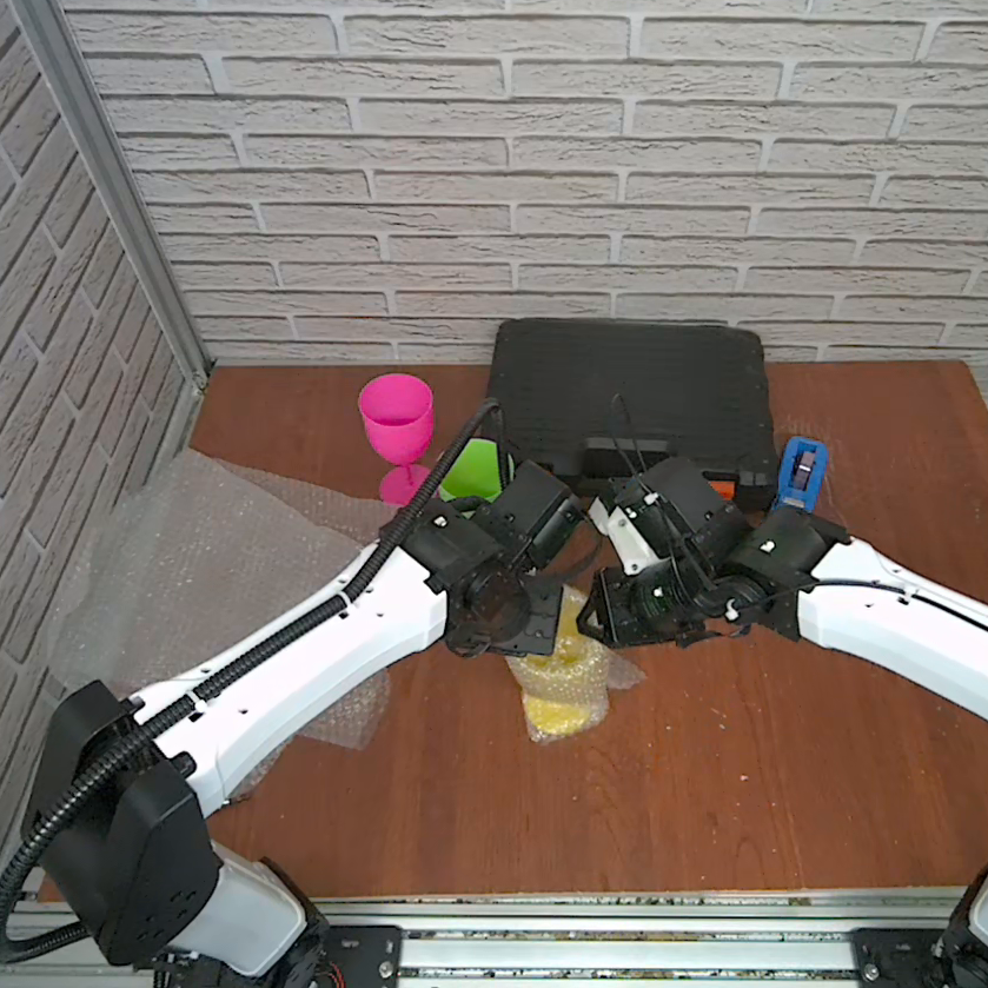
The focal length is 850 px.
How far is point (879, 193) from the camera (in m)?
1.056
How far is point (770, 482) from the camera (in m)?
1.033
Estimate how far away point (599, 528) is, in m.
0.763
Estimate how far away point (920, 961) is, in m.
0.759
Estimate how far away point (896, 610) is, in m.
0.530
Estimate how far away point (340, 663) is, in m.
0.490
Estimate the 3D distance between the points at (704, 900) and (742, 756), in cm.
14.1
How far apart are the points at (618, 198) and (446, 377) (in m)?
0.355
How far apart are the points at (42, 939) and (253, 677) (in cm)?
16.5
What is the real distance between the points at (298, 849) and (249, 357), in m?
0.718
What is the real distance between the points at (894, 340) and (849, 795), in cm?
66.6
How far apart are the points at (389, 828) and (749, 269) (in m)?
0.808
